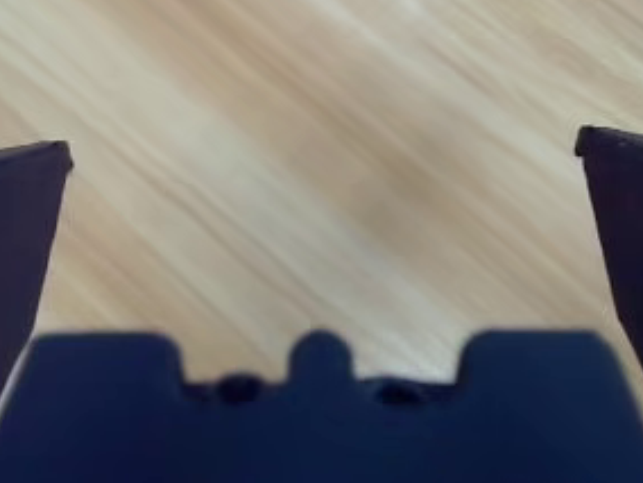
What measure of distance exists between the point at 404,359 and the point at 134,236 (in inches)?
5.72

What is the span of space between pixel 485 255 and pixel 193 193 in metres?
0.150

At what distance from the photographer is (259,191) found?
0.340 meters

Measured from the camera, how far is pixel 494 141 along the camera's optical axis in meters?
0.344

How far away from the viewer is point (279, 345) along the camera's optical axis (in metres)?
0.329

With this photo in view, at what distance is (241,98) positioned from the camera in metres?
0.347

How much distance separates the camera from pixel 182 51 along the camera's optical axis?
352 millimetres

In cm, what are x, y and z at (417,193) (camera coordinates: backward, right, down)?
(-34.0, 4.9, -2.4)

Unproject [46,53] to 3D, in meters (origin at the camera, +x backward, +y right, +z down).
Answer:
(-0.351, -0.146, -0.100)

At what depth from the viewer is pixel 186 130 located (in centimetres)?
34.5

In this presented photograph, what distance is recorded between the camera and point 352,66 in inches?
13.78

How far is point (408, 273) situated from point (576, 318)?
0.275 ft

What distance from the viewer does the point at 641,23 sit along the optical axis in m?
0.352

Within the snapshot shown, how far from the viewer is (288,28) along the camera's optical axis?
35.3cm

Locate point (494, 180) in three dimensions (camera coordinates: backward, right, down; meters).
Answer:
(-0.341, 0.088, -0.031)
